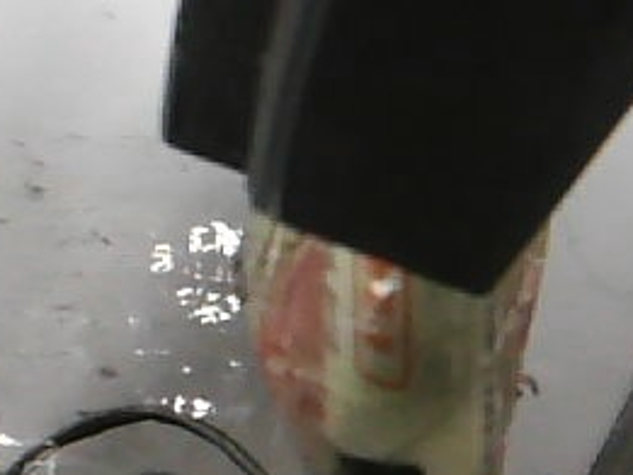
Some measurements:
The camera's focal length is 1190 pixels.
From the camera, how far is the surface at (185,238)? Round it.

Around 8 inches.

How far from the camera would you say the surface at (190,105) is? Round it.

I'd estimate 4 inches.

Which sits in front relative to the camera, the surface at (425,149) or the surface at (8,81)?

The surface at (425,149), it seems.

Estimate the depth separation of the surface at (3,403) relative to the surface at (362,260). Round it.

It's 3 inches deeper.

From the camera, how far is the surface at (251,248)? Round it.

Around 4 inches.

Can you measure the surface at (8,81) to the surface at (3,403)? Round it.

Close to 2 inches.

